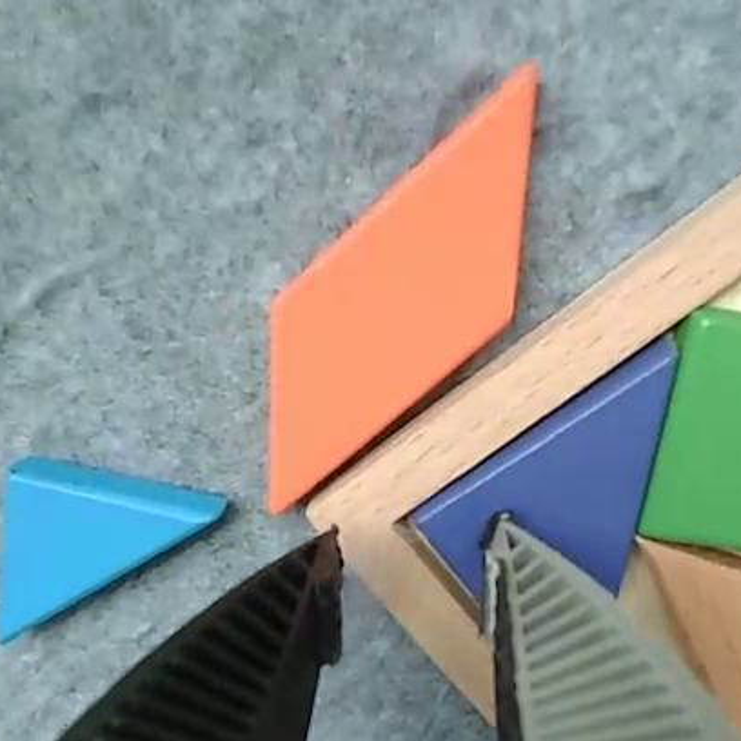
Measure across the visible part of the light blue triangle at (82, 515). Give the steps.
Real size ≈ 2.3 cm
Edge pixels: (50, 458), (120, 580)
Size in the image = √((120 − 50)² + (580 − 458)²) = 141 px
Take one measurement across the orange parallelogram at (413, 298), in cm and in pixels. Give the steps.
Real size ≈ 2.6 cm
Edge pixels: (347, 228), (470, 360)
Size in the image = √((470 − 347)² + (360 − 228)²) = 180 px
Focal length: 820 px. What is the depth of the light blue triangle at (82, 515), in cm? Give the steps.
Depth = focal length × real size ÷ size in the image = 820 × 2.3 ÷ 141 = 13.4 cm
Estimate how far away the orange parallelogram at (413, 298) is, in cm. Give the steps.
Depth = focal length × real size ÷ size in the image = 820 × 2.6 ÷ 180 = 11.8 cm
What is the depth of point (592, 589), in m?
0.107
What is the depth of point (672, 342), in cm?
12.1
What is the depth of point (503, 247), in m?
0.115
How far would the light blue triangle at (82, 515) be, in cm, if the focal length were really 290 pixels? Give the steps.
Depth = focal length × real size ÷ size in the image = 290 × 2.3 ÷ 141 = 4.7 cm
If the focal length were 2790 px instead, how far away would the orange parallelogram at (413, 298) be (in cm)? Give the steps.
Depth = focal length × real size ÷ size in the image = 2790 × 2.6 ÷ 180 = 40.3 cm
